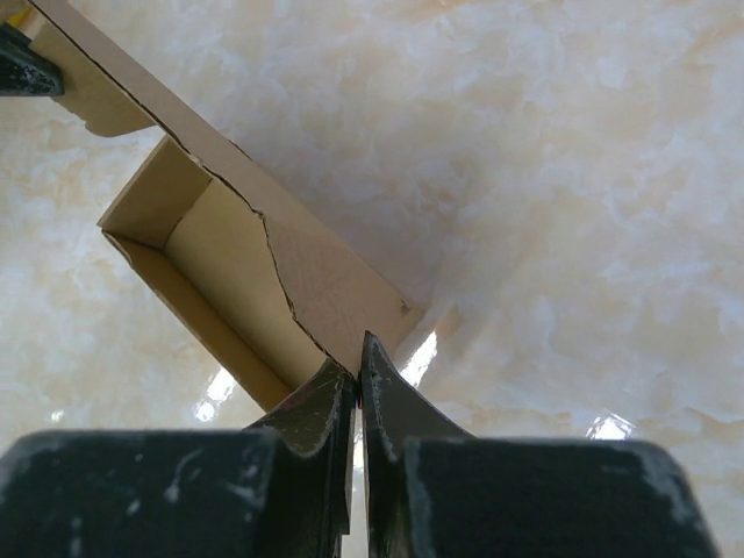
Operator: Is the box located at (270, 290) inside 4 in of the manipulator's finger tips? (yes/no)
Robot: No
